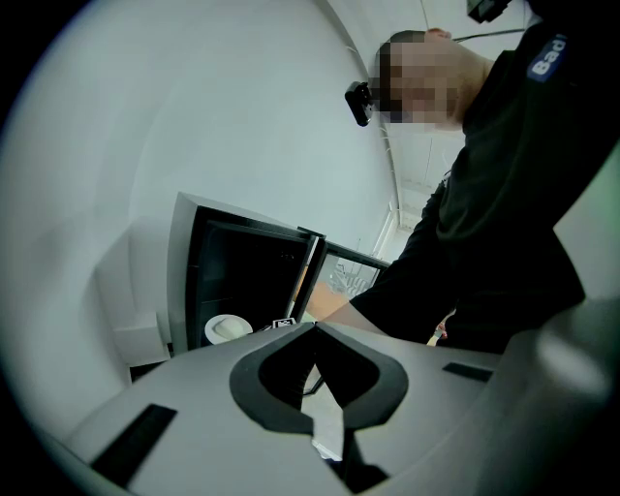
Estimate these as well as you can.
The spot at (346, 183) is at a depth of 153 centimeters.
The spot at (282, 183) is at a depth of 90 centimeters.
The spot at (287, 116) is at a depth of 70 centimeters.
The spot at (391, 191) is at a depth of 328 centimeters.
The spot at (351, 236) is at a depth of 223 centimeters.
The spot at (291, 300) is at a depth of 54 centimeters.
